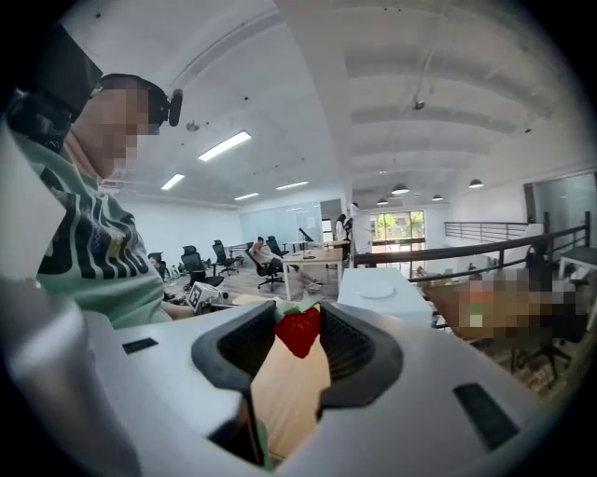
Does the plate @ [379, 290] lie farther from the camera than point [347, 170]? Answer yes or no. No
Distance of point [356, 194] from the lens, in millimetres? Roughly 6863 millimetres.
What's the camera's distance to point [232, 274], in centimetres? Maybe 426.5 centimetres.
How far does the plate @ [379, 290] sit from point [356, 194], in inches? Close to 287.7 inches.
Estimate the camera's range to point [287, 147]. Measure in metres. Close to 3.723 metres.
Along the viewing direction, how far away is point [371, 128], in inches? 110.1 inches.
